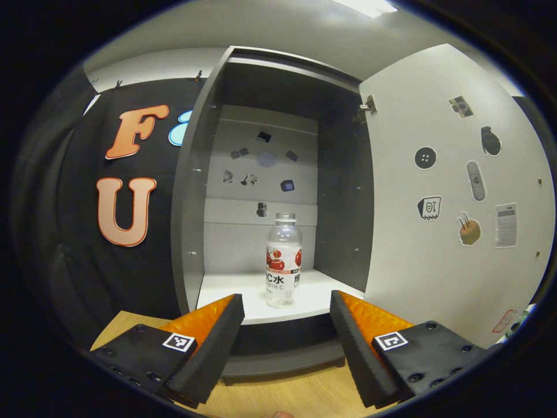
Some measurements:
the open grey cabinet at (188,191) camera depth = 245 millimetres
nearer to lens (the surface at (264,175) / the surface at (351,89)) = the surface at (351,89)
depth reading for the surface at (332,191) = 524 millimetres
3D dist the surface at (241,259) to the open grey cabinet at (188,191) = 350 millimetres
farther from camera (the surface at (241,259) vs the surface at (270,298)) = the surface at (241,259)
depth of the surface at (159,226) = 582 millimetres
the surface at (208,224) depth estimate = 507 millimetres
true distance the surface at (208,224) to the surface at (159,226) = 250 millimetres
